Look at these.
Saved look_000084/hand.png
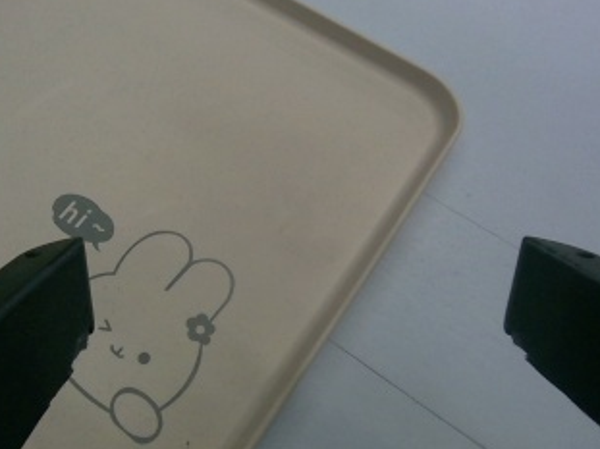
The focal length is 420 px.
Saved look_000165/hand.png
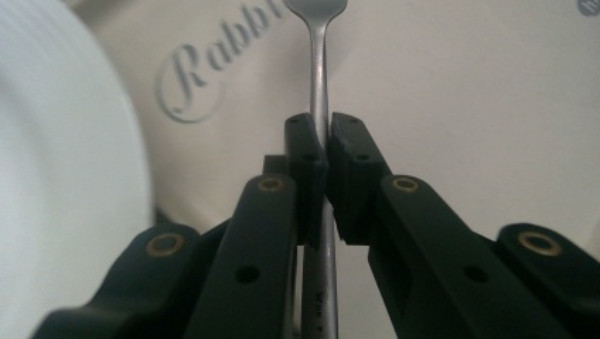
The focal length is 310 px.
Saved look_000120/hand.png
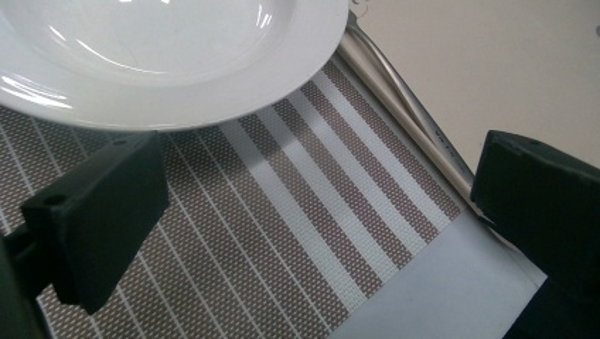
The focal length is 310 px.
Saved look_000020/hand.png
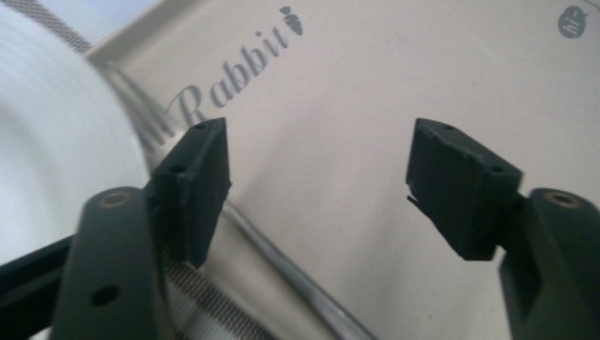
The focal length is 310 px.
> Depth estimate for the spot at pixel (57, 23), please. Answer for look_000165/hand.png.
About 0.100 meters.
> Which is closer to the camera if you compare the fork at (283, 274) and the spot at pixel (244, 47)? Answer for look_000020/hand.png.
The fork at (283, 274).
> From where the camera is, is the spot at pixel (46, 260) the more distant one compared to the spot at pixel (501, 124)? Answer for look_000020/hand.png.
No.
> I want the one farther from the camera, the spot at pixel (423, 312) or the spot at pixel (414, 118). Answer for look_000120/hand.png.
The spot at pixel (414, 118).
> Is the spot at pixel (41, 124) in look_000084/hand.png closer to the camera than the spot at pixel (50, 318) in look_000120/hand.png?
No.
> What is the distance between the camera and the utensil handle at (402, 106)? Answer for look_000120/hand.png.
About 0.194 meters.
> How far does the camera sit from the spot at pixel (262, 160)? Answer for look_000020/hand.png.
About 0.145 meters.
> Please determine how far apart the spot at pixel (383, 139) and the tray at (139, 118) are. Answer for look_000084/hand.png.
About 0.125 meters.
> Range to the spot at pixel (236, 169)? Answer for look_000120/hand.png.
About 0.161 meters.
